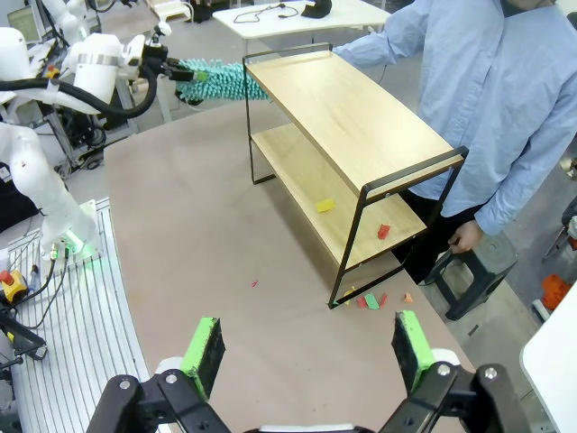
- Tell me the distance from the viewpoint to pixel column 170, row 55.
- 316.2 centimetres
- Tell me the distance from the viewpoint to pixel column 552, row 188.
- 215.4 centimetres
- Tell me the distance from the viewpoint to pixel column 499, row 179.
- 67.9 centimetres
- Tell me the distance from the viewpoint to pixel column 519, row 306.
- 156.0 centimetres
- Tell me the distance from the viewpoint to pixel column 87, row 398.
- 63.1 centimetres
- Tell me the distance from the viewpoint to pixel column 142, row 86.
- 263.1 centimetres
